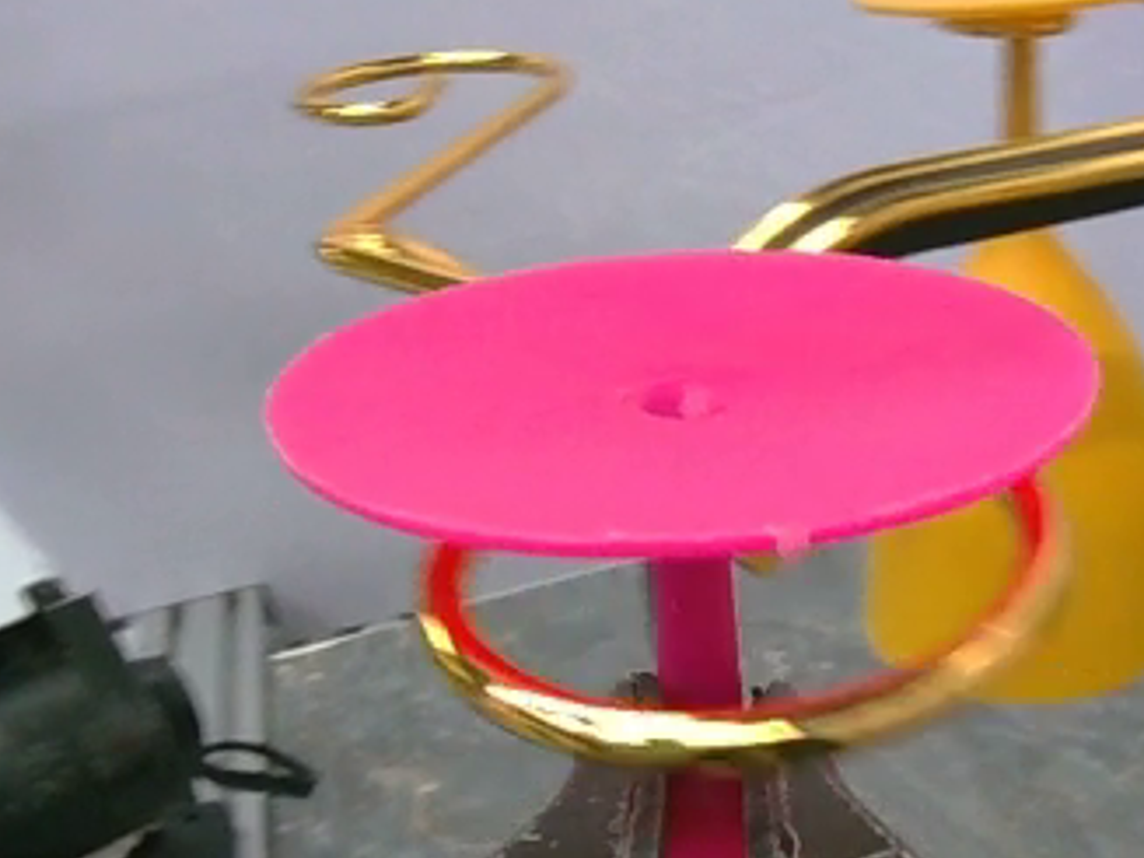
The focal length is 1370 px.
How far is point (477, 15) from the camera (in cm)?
66.7
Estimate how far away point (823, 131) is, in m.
0.74
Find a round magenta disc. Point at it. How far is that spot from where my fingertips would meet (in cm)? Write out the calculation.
Where the fingertips would meet: pixel (710, 716), depth ≈ 14.9 cm
Round magenta disc: pixel (652, 400), depth ≈ 12.3 cm
Ahead = object depth - fingertip depth = 12.3 - 14.9 = -2.6 cm
Right of the fingertips ≈ -0.5 cm
Down from the fingertips ≈ -3.1 cm
Total distance = sqrt(ahead^2 + right^2 + down^2) = sqrt((-2.6)^2 + (-0.5)^2 + (-3.1)^2) = 4.1 cm
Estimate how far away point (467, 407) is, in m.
0.12
